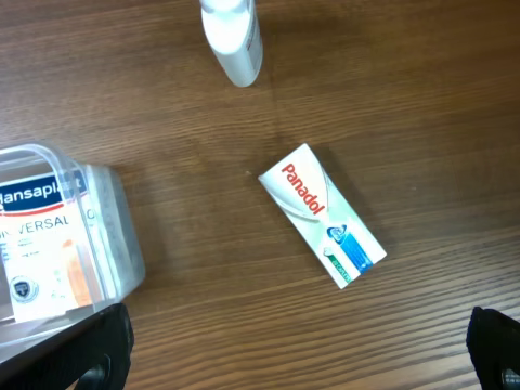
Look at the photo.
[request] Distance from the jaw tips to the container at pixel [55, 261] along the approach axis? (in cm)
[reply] around 14.6 cm
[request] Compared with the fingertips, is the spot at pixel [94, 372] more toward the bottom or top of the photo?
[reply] bottom
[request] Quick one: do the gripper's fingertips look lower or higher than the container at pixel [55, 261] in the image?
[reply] lower
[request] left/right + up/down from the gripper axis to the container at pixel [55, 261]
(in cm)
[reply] left 19.3 cm and down 8.5 cm
